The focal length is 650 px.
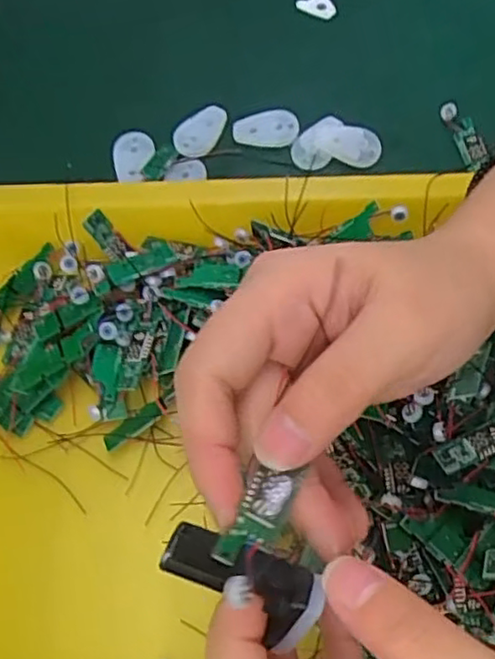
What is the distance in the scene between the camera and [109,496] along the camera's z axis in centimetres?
29.0

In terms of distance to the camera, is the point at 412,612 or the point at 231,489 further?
the point at 231,489

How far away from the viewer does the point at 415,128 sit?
392mm

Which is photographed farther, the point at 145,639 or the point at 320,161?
the point at 320,161

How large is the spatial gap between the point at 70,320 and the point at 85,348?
17 mm

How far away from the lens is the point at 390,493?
0.818 ft

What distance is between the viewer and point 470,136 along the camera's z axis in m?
0.381

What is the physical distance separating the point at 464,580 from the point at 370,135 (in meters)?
0.249

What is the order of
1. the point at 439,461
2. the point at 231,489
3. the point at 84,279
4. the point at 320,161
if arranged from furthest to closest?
the point at 320,161 > the point at 84,279 > the point at 439,461 > the point at 231,489

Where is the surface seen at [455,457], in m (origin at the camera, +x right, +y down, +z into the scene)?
(0.083, 0.052, 0.253)

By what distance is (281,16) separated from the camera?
45.2 centimetres

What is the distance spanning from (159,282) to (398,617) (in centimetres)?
21.5

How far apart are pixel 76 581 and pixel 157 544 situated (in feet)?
0.130

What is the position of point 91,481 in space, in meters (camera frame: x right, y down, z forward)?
(-0.073, 0.072, 0.295)

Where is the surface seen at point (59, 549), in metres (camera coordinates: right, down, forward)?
(-0.085, 0.100, 0.282)

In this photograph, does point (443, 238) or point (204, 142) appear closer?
point (443, 238)

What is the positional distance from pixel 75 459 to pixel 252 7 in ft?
1.045

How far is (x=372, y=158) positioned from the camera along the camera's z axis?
0.381m

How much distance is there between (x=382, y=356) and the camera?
16.9cm

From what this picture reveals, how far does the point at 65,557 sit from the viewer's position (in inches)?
11.02

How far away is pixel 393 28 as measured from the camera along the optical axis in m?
0.448

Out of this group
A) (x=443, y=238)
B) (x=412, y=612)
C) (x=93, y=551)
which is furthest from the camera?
(x=93, y=551)

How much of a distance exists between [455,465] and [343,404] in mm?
109
